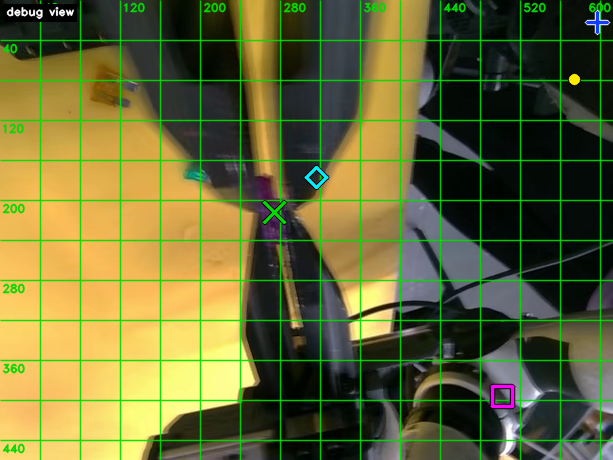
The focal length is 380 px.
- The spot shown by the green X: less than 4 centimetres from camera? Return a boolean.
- false
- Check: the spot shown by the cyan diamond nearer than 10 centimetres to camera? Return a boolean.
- true
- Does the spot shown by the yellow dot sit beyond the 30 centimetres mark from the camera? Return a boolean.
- false
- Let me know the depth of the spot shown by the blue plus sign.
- 20.0 centimetres
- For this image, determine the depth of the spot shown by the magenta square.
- 26.6 centimetres
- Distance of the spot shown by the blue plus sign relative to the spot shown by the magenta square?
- 24.0 centimetres
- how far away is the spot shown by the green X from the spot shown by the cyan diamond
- 2.0 centimetres
